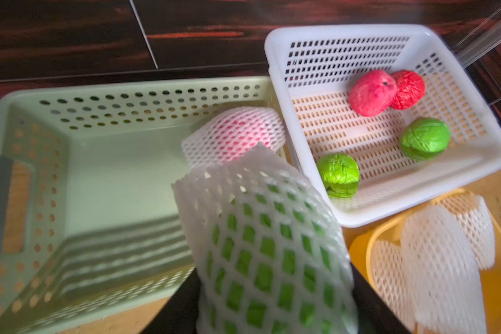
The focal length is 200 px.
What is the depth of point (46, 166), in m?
0.22
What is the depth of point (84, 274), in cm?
22.3
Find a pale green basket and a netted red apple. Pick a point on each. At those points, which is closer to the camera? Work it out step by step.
Pale green basket: pixel (37, 166), depth ≈ 21.3 cm
Netted red apple: pixel (234, 135), depth ≈ 24.3 cm
Depths: 21.3 < 24.3
Answer: pale green basket
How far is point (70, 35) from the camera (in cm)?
21.1
